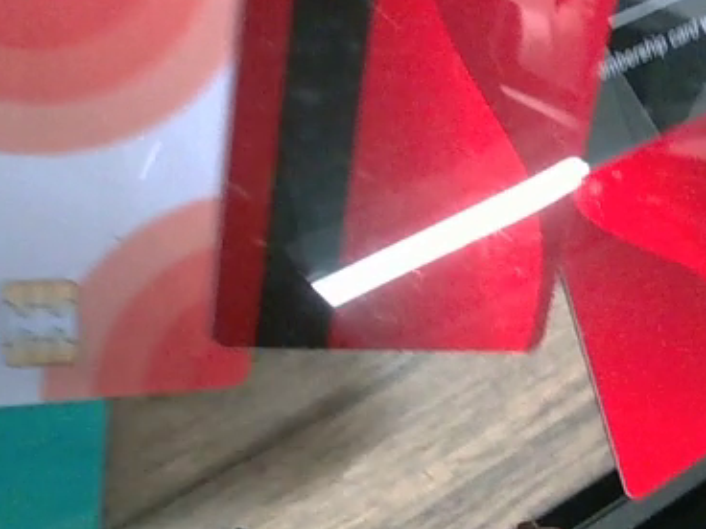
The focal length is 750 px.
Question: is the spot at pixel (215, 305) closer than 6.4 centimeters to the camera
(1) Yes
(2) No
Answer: (2)

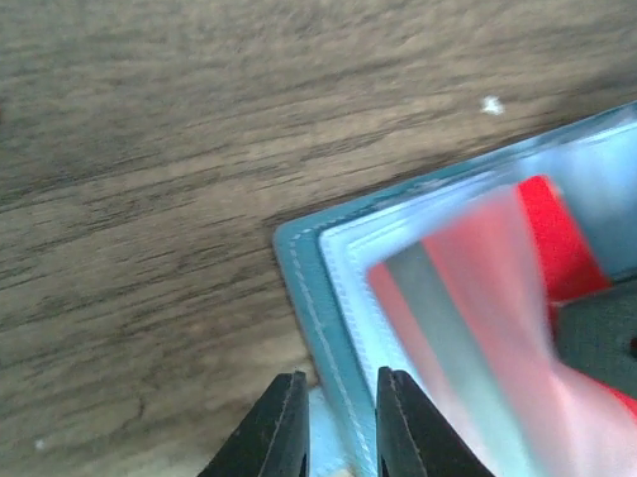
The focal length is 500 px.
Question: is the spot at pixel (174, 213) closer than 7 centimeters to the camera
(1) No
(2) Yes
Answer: (1)

